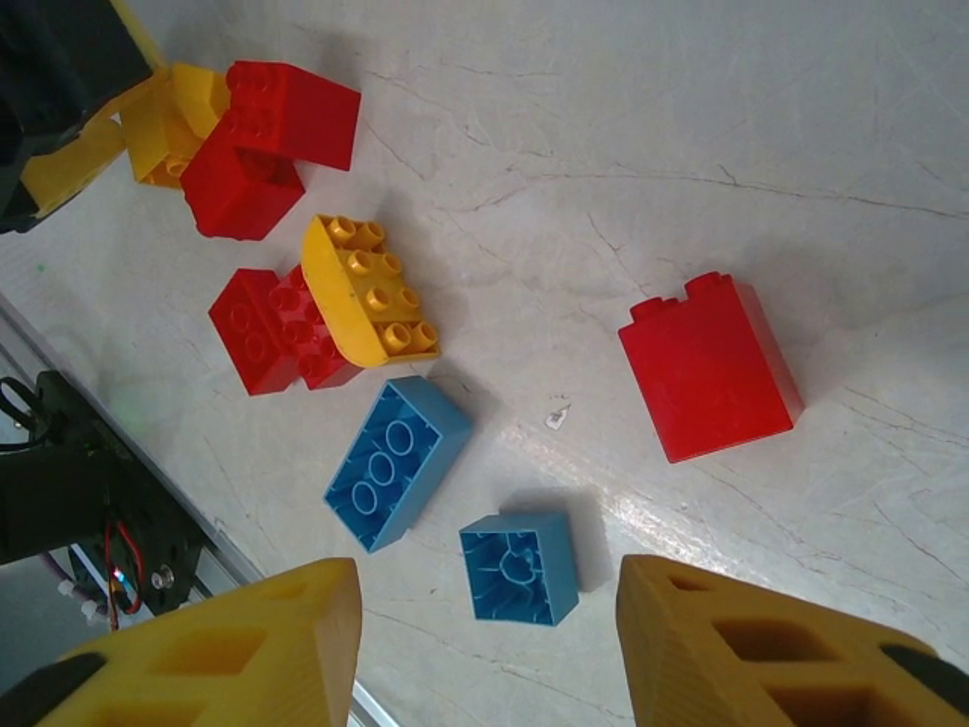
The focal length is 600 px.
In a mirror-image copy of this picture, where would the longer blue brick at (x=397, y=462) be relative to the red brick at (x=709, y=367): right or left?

right

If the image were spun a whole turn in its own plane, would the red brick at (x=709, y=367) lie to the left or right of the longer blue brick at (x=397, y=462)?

right

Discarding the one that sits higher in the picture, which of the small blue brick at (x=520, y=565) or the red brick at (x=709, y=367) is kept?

the small blue brick

